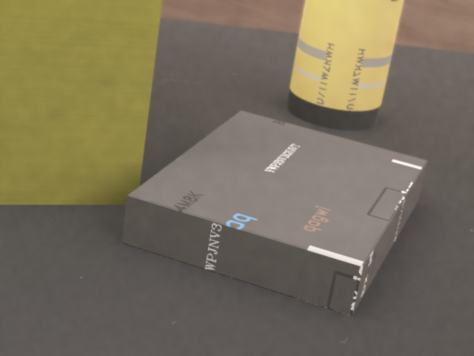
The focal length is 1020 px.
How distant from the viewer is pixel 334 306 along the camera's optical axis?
48.3 centimetres

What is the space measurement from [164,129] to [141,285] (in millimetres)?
210

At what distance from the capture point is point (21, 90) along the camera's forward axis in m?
0.51

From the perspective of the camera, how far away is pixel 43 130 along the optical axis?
52.5cm

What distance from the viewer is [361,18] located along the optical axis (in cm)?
69.2

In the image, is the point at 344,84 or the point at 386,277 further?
the point at 344,84

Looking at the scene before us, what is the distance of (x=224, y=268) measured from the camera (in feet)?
1.63

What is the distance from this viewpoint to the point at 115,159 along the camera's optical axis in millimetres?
544

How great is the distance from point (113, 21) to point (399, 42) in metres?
2.64

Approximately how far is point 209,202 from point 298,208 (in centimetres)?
4.6

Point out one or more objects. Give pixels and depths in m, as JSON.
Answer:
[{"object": "box", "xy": [279, 209], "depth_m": 0.514}]

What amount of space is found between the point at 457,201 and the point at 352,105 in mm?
119

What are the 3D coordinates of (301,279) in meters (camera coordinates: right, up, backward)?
(0.030, -0.048, -0.485)

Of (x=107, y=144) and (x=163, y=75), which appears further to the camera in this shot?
(x=163, y=75)

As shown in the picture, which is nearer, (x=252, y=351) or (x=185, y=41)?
(x=252, y=351)

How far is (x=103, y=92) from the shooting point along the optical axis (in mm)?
526

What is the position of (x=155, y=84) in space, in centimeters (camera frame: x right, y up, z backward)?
(-6.0, 6.9, -75.5)

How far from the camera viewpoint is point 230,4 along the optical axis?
324.8 centimetres
